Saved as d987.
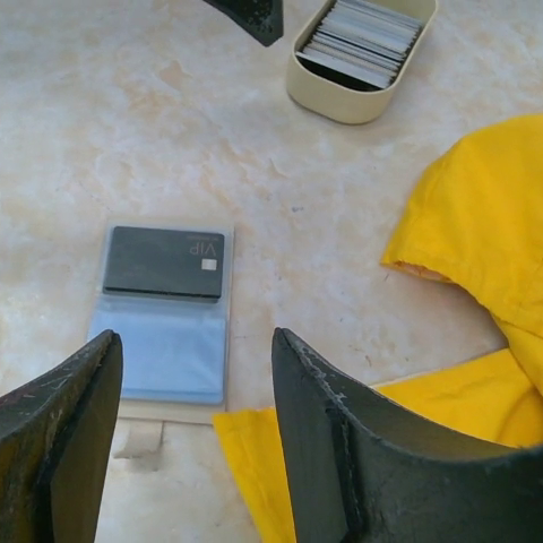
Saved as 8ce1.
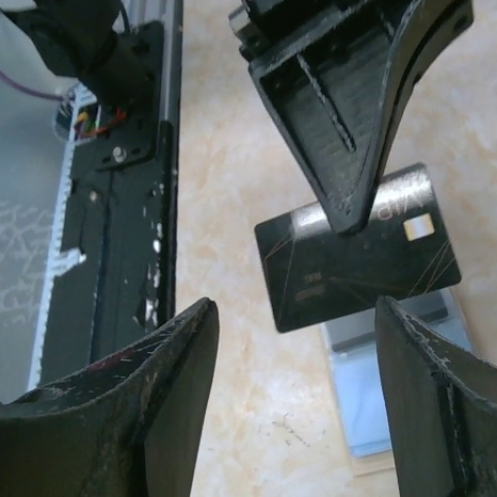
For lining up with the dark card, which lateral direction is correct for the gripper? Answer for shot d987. Left
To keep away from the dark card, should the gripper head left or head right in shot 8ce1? Left
